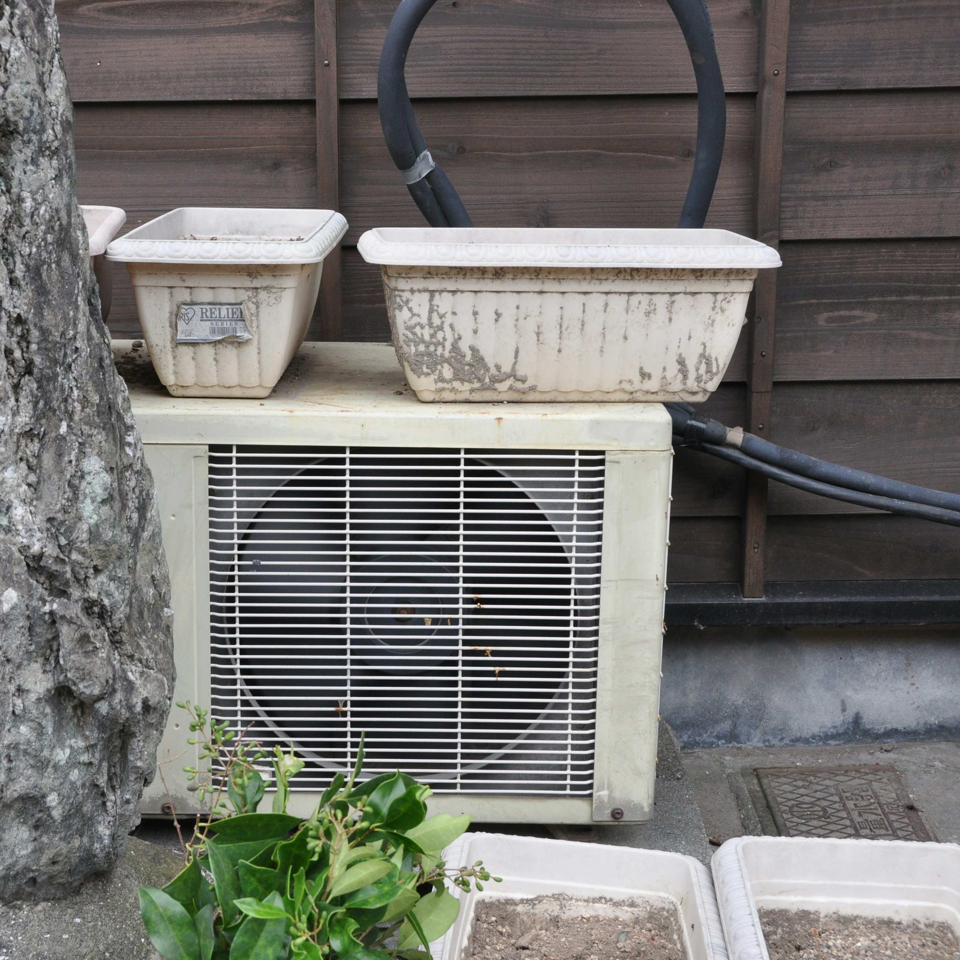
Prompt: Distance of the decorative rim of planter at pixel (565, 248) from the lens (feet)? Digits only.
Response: 5.7

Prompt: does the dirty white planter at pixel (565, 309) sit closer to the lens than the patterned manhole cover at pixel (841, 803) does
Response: Yes.

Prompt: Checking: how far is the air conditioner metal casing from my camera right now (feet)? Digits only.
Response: 5.8

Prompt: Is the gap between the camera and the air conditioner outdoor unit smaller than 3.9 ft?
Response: No.

